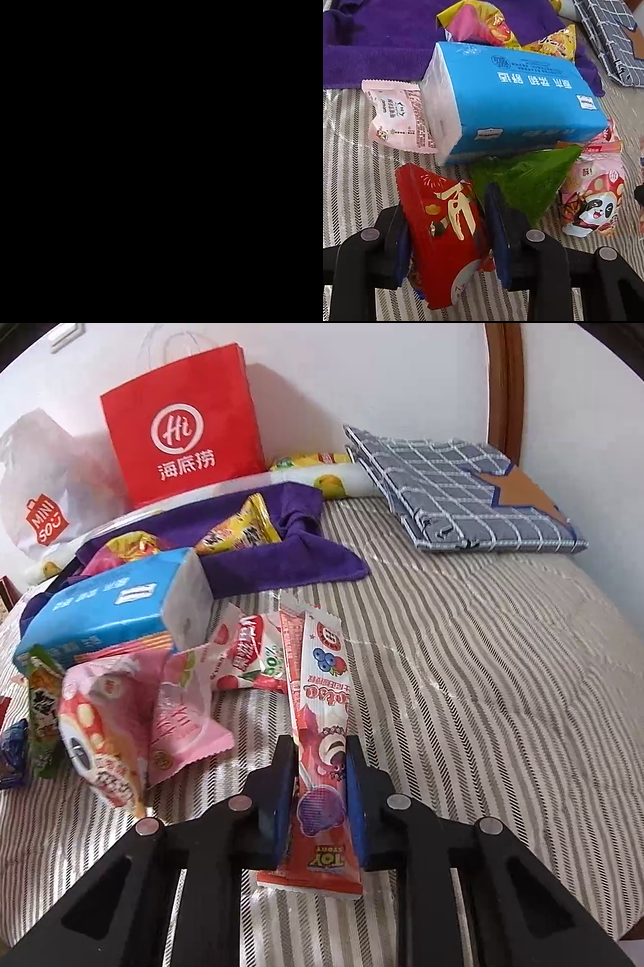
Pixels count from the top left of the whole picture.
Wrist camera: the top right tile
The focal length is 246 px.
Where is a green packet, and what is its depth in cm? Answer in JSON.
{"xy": [524, 178], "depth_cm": 15.5}
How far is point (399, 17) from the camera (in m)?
0.275
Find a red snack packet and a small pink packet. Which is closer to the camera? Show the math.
Red snack packet: pixel (444, 254), depth ≈ 7.8 cm
Small pink packet: pixel (400, 114), depth ≈ 18.3 cm
Comparison: 7.8 < 18.3
Answer: red snack packet
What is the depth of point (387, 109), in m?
0.179
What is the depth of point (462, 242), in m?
0.082
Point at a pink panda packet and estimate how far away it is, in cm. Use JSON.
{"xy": [594, 198], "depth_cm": 16.4}
